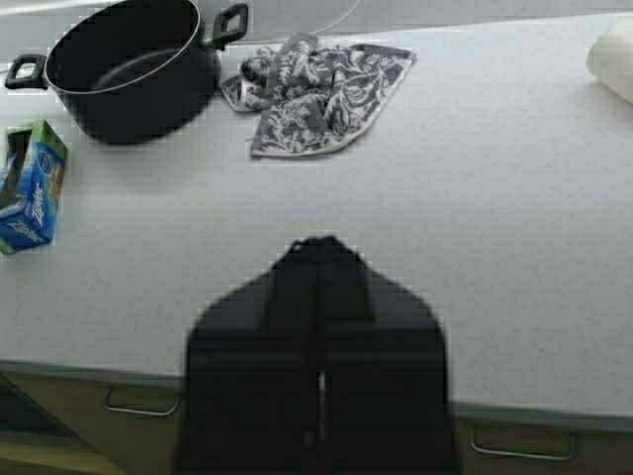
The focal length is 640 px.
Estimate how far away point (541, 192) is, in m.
0.65
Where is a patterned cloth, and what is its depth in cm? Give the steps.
Position in the image: (321, 98)
Endpoints: (262, 114), (413, 54)
Span in pixels = √((413 - 262)² + (114 - 54)²) = 162 px
Real span ≈ 20.7 cm
Depth = focal length · real span / span in pixels = 640 · 20.7 / 162 = 81.8 cm
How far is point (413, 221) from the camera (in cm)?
65.5
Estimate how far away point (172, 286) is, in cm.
66.5
